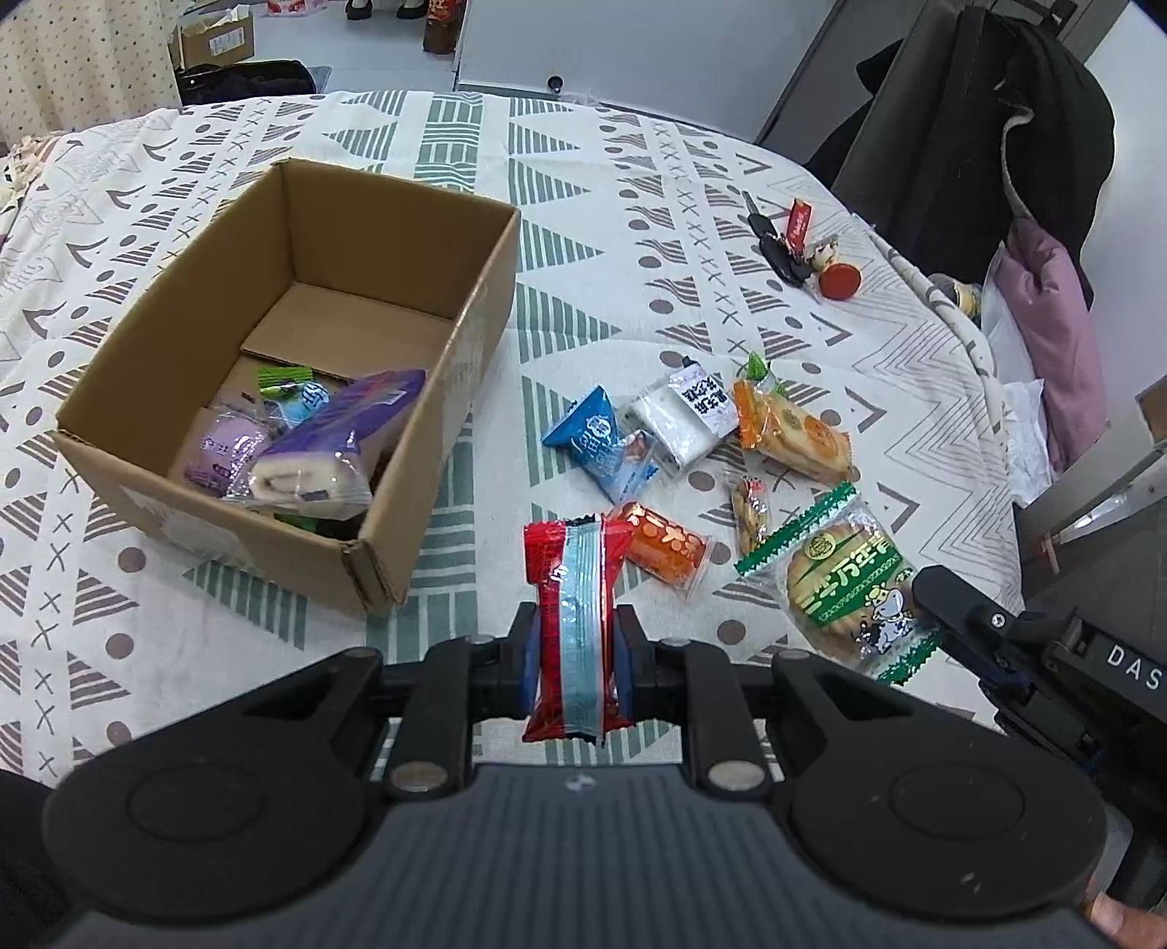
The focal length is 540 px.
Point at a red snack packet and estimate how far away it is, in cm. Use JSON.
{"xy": [561, 574], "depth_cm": 13.9}
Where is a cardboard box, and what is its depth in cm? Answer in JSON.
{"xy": [330, 268], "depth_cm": 29.7}
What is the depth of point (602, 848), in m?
0.048
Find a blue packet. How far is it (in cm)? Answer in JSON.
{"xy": [618, 463], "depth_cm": 28.3}
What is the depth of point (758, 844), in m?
0.047
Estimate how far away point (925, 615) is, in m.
0.157
